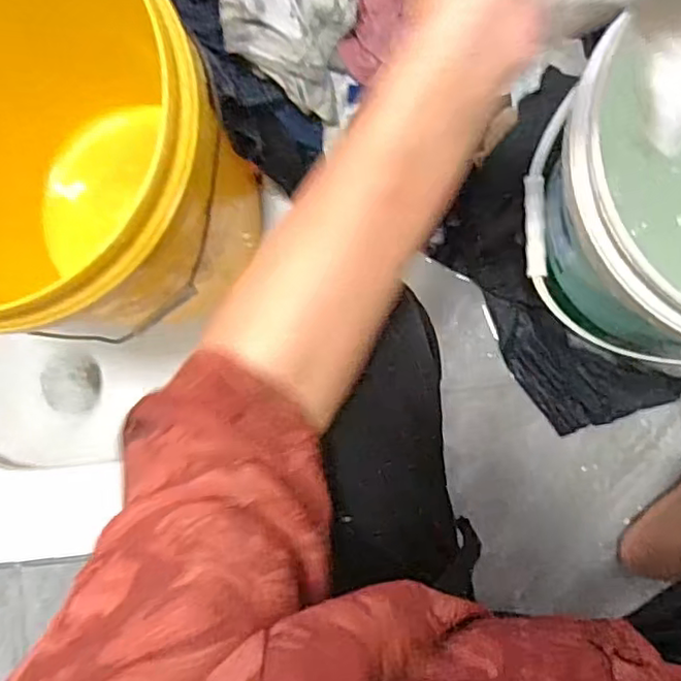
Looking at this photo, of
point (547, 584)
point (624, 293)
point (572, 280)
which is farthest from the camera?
point (547, 584)

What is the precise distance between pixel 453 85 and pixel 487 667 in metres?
0.234

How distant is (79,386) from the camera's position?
3.212 feet

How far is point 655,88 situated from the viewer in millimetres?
338

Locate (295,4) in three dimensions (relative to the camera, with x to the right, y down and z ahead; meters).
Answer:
(-0.033, -0.279, 0.564)

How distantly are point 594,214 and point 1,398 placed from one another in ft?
2.649

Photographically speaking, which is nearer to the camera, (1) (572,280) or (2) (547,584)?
(1) (572,280)

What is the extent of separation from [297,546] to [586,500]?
1.906ft

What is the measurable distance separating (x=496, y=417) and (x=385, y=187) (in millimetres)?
518

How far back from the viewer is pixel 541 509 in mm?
736

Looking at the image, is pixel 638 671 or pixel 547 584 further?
pixel 547 584

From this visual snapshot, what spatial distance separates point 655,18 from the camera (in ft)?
1.063

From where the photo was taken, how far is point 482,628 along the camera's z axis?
0.841 feet

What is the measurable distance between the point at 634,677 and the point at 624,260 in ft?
0.943

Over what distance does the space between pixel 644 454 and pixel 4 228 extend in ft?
2.411

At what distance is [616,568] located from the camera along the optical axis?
2.328 feet

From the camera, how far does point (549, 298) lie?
638 mm

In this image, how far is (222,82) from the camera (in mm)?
598

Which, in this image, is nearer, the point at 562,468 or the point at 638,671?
the point at 638,671

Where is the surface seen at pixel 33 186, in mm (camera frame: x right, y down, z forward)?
(-313, -158, 719)

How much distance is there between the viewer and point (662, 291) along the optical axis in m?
0.433

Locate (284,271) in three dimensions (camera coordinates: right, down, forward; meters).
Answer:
(-0.022, -0.029, 0.285)

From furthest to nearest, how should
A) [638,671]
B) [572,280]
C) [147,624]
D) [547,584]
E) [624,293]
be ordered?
1. [547,584]
2. [572,280]
3. [624,293]
4. [638,671]
5. [147,624]
